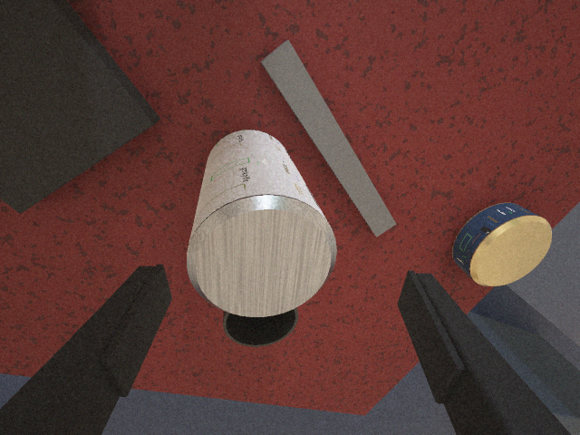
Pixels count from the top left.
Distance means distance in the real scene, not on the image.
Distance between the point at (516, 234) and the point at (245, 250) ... 271 millimetres
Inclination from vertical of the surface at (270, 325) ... 1°
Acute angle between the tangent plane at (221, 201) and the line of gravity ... 1°
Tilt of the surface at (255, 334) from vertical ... 1°
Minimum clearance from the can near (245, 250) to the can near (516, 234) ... 187 millimetres
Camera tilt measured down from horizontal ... 59°
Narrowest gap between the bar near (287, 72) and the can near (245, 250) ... 20 millimetres
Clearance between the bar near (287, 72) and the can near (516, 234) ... 79 millimetres
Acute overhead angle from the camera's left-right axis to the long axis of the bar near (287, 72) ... 55°
